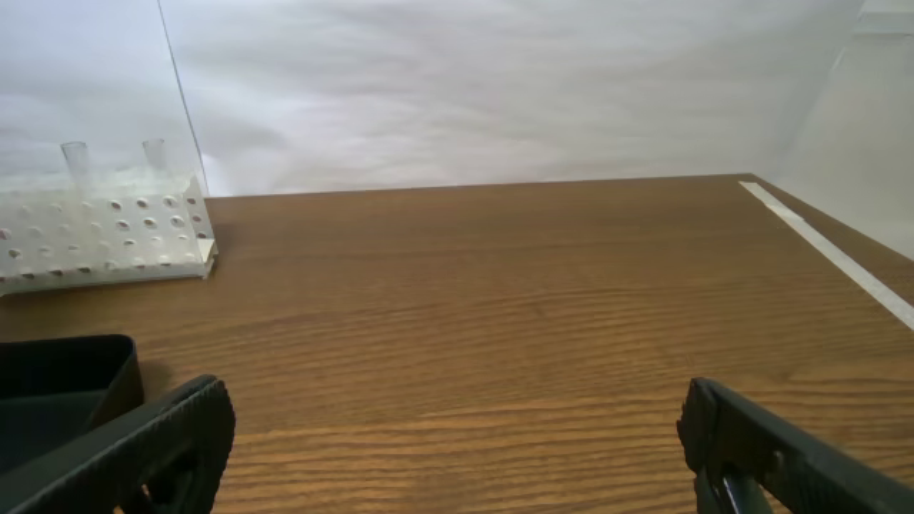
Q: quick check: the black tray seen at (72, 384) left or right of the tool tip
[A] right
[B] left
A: B
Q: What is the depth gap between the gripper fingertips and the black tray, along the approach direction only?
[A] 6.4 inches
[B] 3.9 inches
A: A
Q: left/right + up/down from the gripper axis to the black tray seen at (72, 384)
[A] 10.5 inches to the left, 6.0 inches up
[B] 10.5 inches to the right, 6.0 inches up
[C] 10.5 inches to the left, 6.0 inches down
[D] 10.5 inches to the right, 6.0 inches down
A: C
